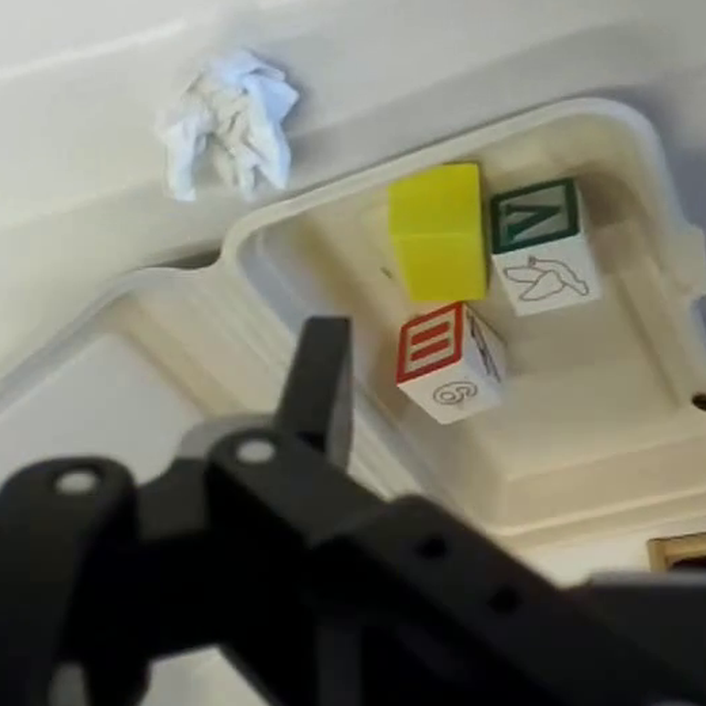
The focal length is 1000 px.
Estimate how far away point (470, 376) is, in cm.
36.2
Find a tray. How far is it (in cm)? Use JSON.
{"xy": [606, 401], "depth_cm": 41.9}
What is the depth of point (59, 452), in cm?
37.2
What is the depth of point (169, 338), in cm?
37.2
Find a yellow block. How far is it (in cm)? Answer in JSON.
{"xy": [439, 234], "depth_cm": 33.0}
